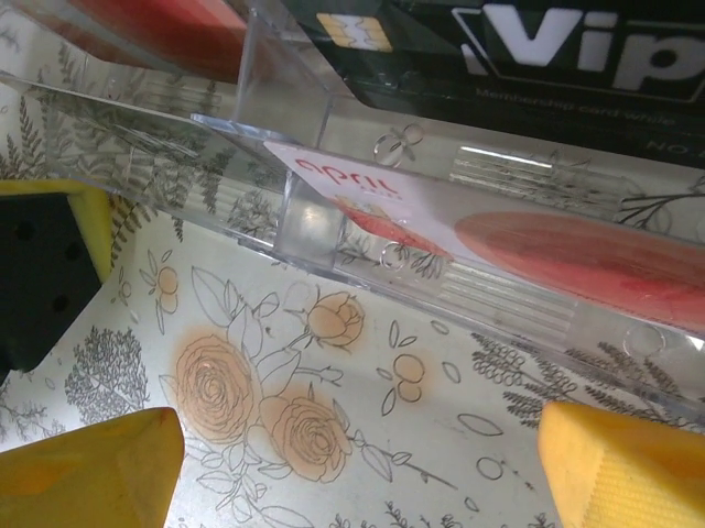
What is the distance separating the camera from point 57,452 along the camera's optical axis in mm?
72

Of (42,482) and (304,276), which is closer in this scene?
(42,482)

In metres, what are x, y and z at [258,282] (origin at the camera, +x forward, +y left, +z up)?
(0.142, 0.032, -0.006)

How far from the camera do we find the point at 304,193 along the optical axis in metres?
0.133

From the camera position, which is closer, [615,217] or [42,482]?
[42,482]

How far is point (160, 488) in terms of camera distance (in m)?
0.085

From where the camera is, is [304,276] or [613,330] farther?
[304,276]

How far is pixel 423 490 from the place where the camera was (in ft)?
0.388

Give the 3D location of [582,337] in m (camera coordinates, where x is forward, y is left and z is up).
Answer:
(0.100, -0.053, -0.017)

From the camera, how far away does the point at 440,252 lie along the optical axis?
0.362ft

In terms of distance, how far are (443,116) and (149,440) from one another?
0.098m

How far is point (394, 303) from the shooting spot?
12.1 centimetres

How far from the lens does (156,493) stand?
84 millimetres

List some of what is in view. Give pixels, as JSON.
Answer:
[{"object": "clear tray", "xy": [311, 216]}]

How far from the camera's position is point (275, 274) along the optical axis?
0.139 m

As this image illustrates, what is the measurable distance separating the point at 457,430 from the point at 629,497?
5.1 centimetres

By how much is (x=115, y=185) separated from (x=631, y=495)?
0.190 meters

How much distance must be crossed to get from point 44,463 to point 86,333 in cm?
13.1
